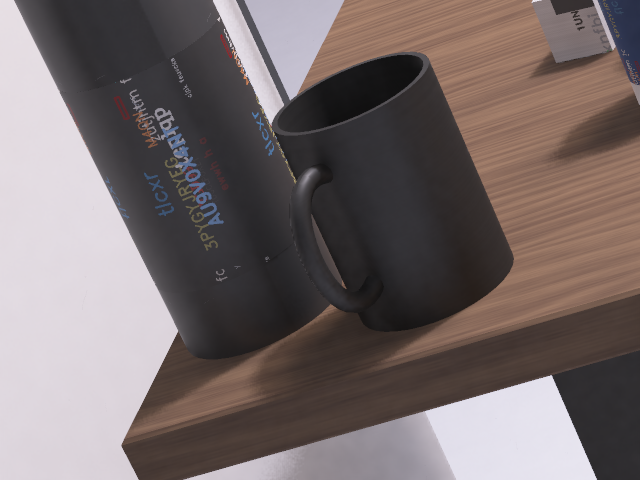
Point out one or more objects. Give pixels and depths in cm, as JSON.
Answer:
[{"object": "mug", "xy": [389, 195], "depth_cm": 105.6}]

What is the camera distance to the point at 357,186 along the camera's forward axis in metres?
1.056

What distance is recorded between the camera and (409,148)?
1.052 m

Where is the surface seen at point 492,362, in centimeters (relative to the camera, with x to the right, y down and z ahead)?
(8.0, 5.7, 105.0)

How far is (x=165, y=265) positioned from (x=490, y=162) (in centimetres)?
20.6

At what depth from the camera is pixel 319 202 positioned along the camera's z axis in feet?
3.521

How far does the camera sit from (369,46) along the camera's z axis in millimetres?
1523

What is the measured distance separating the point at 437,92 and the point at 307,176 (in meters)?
0.076

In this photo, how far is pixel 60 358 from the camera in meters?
1.376

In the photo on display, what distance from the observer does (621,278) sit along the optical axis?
40.87 inches

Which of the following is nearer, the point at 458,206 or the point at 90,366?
the point at 458,206

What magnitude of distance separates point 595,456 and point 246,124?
2.987 feet

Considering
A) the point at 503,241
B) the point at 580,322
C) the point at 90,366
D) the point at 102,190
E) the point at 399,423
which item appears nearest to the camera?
the point at 580,322

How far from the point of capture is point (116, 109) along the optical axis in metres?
1.095

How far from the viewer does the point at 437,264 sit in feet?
3.511

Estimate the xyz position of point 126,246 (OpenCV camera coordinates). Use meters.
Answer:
(-0.128, 0.004, 1.512)

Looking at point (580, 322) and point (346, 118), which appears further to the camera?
point (346, 118)

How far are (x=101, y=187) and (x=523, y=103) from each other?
333mm
